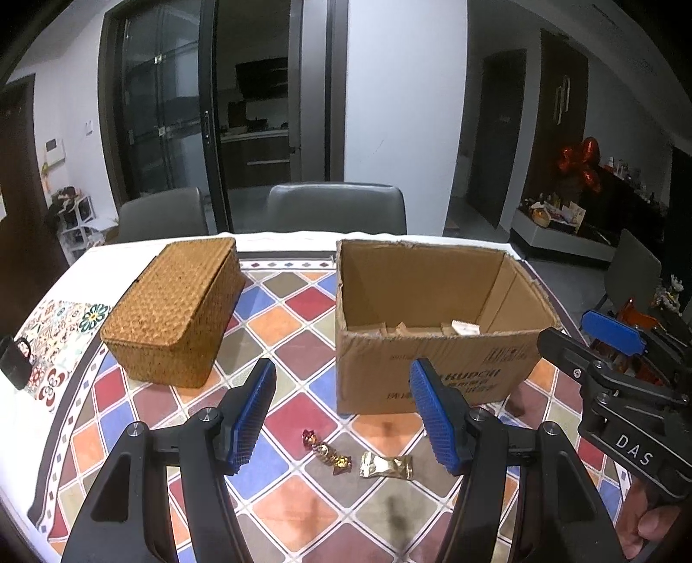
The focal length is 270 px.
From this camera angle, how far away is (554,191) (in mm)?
1831

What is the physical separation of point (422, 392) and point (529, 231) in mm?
2439

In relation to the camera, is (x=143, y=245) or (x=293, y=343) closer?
(x=293, y=343)

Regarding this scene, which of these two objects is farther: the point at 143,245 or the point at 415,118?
the point at 415,118

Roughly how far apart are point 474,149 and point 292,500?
3.748 meters

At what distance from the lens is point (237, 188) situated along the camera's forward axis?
3078mm

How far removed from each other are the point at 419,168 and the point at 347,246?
115.9 centimetres

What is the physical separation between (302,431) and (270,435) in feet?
0.126

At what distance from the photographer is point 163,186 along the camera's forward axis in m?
1.333

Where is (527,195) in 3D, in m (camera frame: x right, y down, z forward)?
(1.724, -0.927, 1.923)

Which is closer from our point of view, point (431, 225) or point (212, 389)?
point (212, 389)

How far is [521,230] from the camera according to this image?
197.3 cm

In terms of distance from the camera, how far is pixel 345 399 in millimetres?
260

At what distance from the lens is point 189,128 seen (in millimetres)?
1130

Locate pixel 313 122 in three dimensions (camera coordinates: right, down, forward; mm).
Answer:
(-157, -914, 1198)

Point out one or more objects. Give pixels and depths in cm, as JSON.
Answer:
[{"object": "gold packet", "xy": [386, 465], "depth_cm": 23.4}, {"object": "closed wicker basket", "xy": [172, 311], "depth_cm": 29.1}, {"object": "twisted candy", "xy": [326, 451], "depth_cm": 24.2}, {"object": "checked cloth", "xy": [298, 322], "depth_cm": 41.1}]

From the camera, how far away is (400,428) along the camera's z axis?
278 millimetres

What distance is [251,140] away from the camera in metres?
2.716
